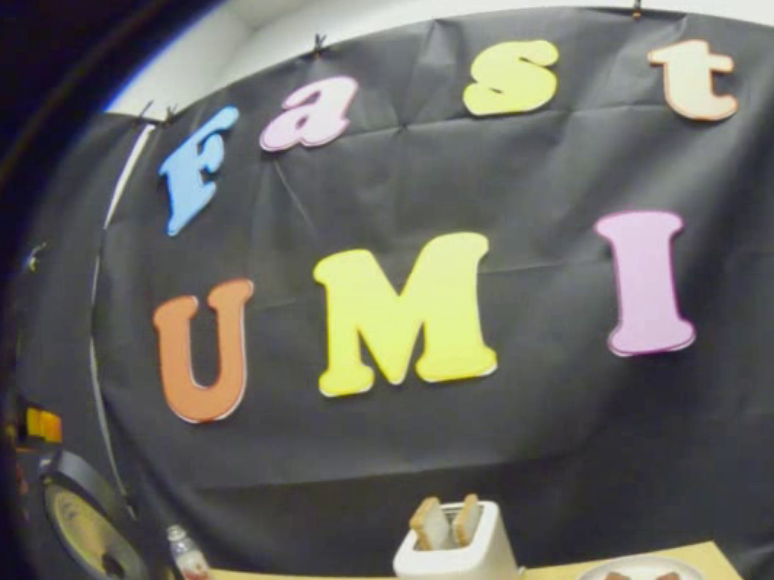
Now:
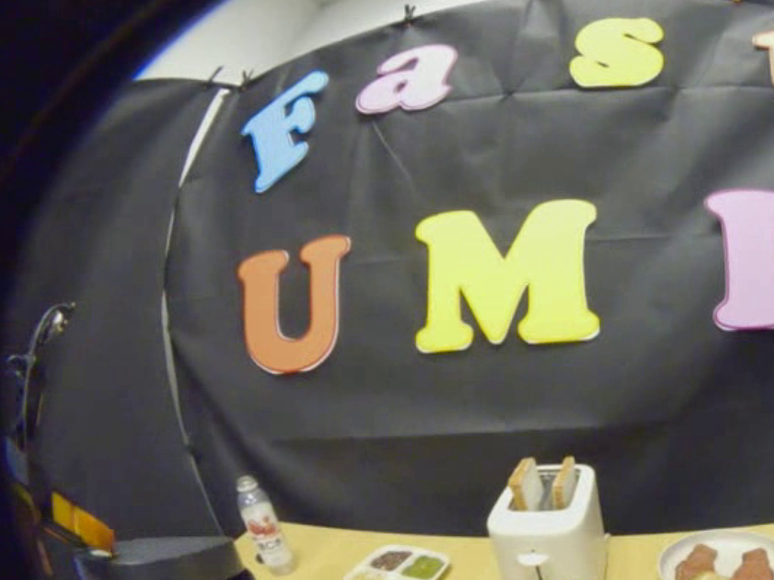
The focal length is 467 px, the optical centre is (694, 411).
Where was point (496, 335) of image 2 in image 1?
[396, 375]
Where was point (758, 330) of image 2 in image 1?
[655, 354]
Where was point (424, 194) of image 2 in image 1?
[321, 233]
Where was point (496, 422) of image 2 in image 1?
[405, 462]
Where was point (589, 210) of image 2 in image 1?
[481, 242]
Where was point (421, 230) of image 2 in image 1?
[318, 271]
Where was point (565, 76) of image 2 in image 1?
[458, 105]
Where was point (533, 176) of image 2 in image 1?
[427, 209]
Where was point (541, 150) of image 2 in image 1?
[435, 182]
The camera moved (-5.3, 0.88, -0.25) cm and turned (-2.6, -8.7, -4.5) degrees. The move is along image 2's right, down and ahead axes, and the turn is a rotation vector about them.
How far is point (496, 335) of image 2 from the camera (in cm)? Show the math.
Same point in image 1: (396, 375)
Lens distortion: too large to triangulate
Depth by eye ≈ 81.1 cm
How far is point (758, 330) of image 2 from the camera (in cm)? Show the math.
Same point in image 1: (655, 354)
Lens distortion: too large to triangulate
Depth by eye ≈ 88.6 cm
